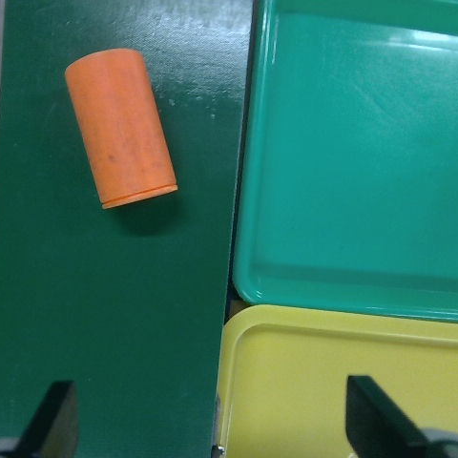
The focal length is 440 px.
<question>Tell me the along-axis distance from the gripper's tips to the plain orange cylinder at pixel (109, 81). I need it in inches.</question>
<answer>~3.6 in</answer>
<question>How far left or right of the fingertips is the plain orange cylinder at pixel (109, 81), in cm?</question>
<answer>left: 4.7 cm</answer>
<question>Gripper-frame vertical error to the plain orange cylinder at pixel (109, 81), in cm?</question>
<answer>up: 12.7 cm</answer>
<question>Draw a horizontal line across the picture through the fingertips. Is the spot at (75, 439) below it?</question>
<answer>yes</answer>
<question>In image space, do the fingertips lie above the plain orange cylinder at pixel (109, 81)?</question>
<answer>no</answer>
